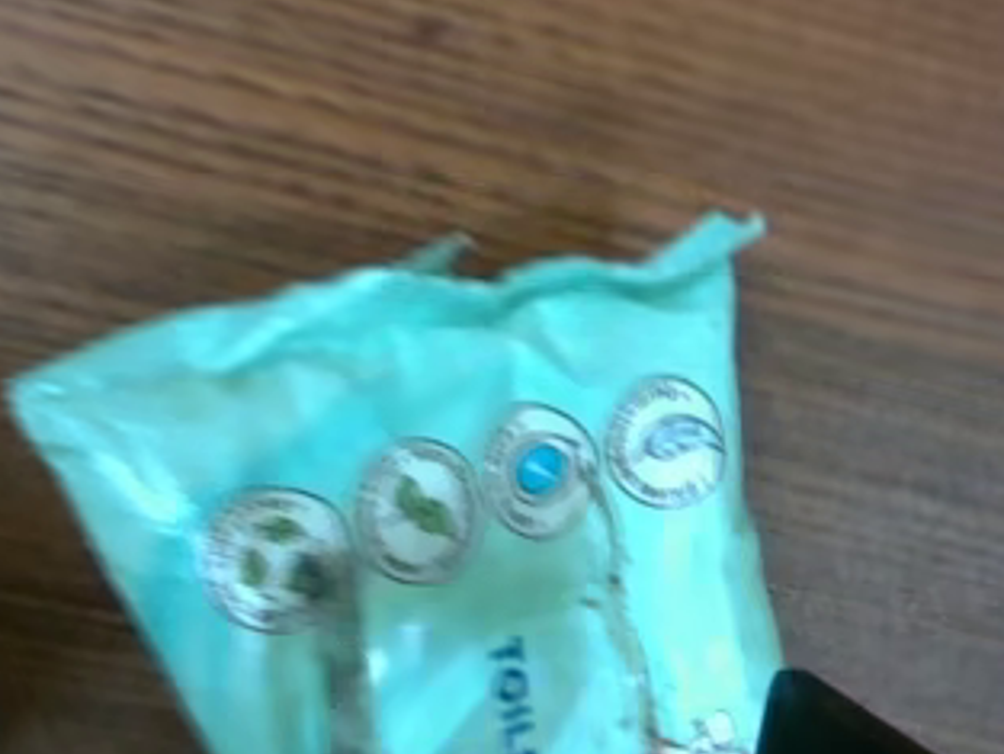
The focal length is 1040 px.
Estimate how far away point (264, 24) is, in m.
0.133
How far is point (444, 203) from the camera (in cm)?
13.6
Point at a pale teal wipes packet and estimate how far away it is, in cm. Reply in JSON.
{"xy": [399, 463], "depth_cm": 10.6}
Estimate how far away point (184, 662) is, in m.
0.104
